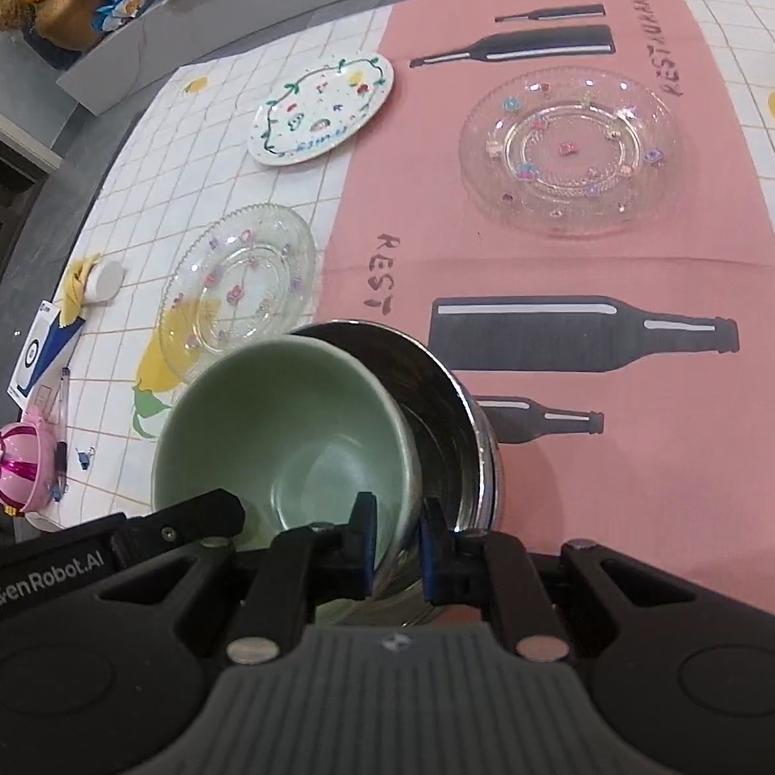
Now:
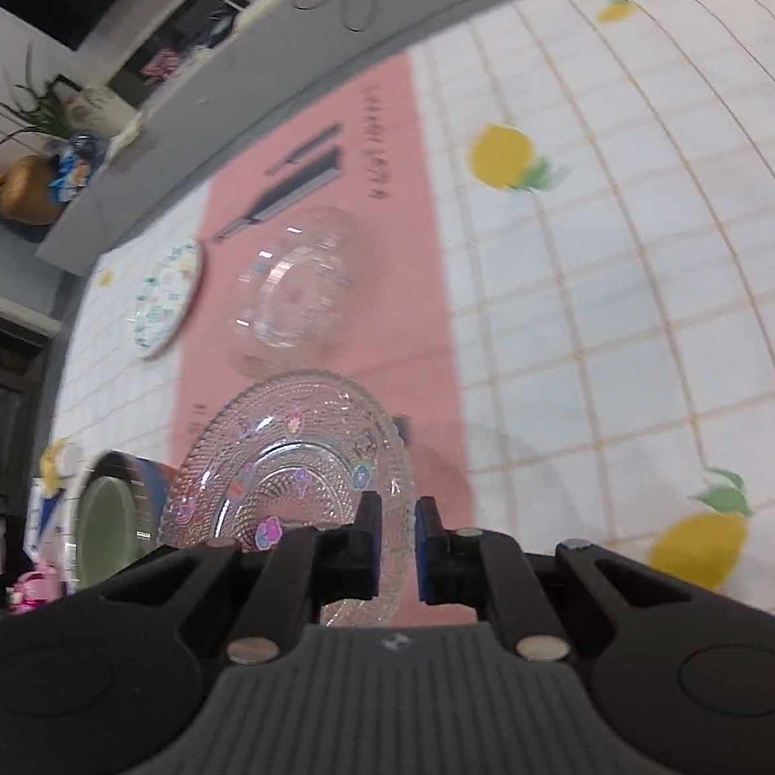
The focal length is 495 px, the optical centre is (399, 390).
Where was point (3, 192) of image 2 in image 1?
[43, 8]
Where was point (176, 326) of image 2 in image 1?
[344, 138]
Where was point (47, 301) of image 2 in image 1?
[52, 134]
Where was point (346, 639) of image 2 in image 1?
on the gripper
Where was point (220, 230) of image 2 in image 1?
[422, 54]
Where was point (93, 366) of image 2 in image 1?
[161, 175]
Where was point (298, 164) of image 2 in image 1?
[546, 24]
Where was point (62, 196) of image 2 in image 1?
[105, 24]
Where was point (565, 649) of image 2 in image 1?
on the gripper
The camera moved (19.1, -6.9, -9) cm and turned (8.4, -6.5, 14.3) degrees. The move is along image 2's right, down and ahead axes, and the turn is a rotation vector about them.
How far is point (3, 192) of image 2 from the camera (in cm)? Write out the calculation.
Match in image 1: (43, 8)
Lens distortion: too large to triangulate
Depth ≈ 155.3 cm
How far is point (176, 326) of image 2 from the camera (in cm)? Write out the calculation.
Match in image 1: (344, 138)
Lens distortion: too large to triangulate
Depth ≈ 48.1 cm
